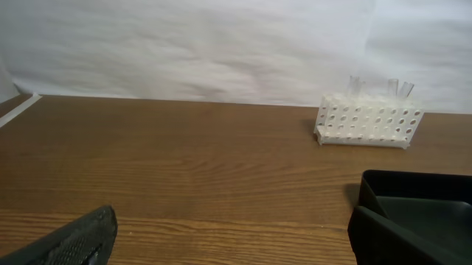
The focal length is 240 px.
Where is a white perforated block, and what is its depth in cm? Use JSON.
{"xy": [366, 120], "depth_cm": 44.4}
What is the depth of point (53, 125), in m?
0.501
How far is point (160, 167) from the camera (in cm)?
39.7
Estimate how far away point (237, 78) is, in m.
0.606
